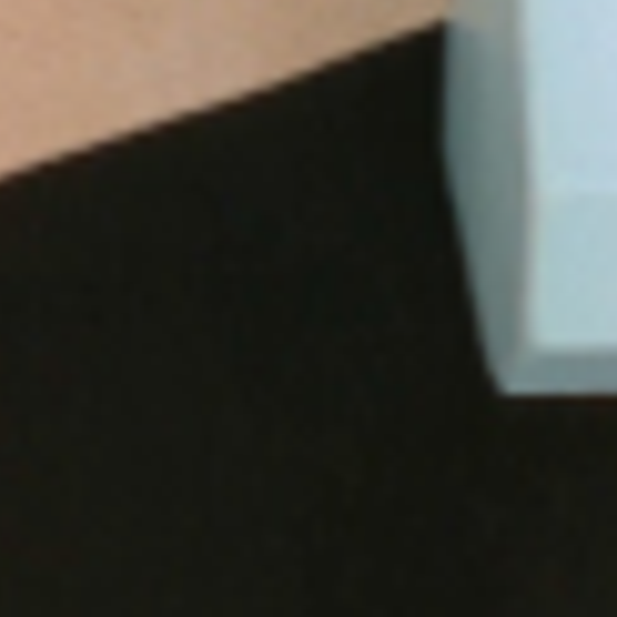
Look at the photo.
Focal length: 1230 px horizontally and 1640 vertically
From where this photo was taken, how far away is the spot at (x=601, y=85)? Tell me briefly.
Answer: The spot at (x=601, y=85) sits 0.140m from the camera.
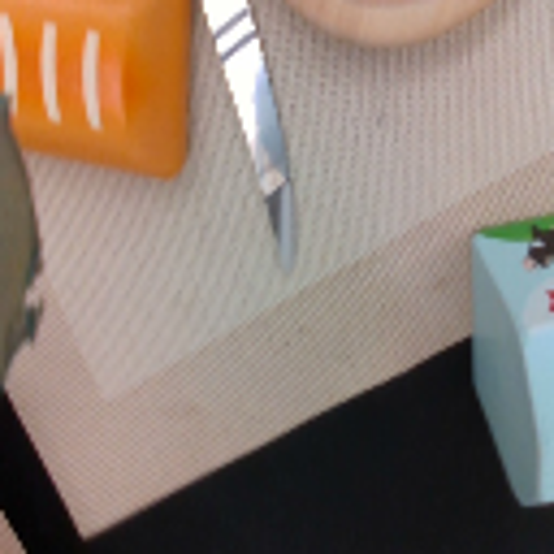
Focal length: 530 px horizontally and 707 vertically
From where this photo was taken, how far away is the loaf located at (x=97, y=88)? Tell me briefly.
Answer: The loaf located at (x=97, y=88) sits 0.176m from the camera.
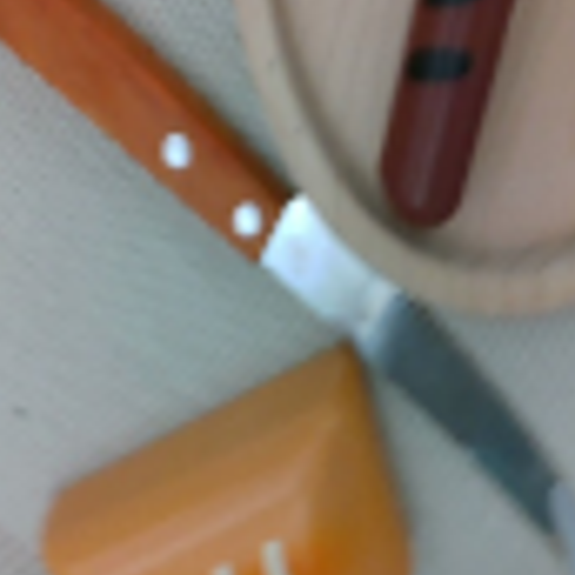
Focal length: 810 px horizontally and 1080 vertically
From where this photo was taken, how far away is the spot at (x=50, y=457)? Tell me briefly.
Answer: The spot at (x=50, y=457) sits 0.217m from the camera.
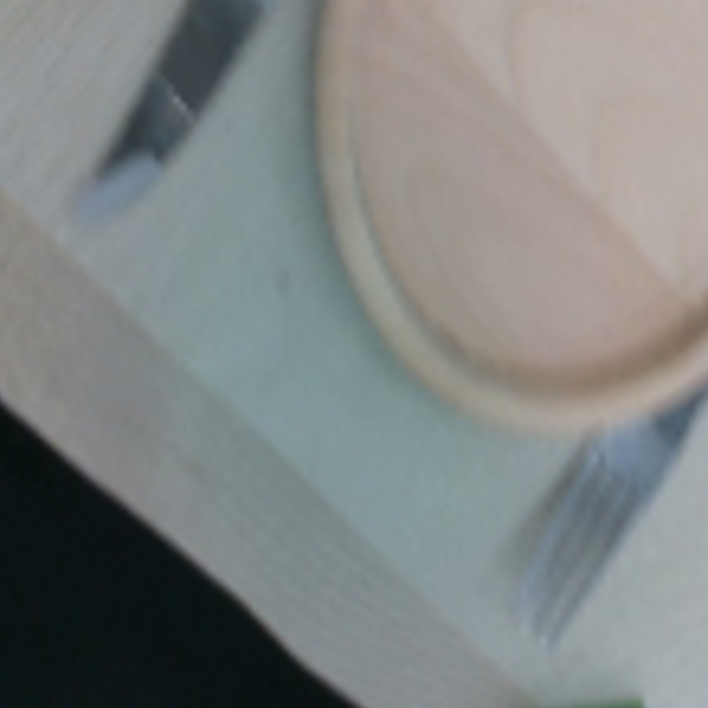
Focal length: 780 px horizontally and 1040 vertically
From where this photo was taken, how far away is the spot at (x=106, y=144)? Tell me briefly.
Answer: The spot at (x=106, y=144) sits 0.194m from the camera.
